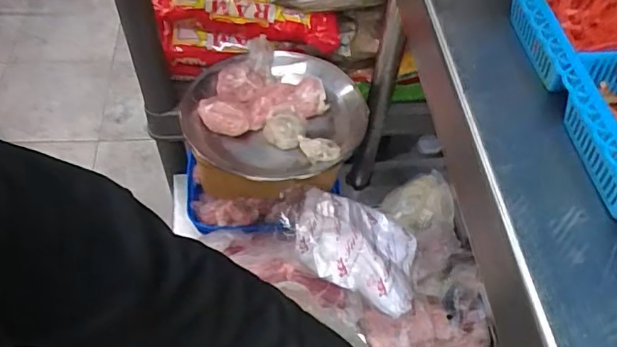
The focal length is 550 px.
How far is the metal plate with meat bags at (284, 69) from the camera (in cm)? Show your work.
Endpoints: (179, 115), (367, 115)
Physical size ~ 23.7 cm
Size in pixels = 367 - 179 = 188 px
Depth = focal length * physical size / size in pixels = 550 * 23.7 / 188 = 69.3 cm
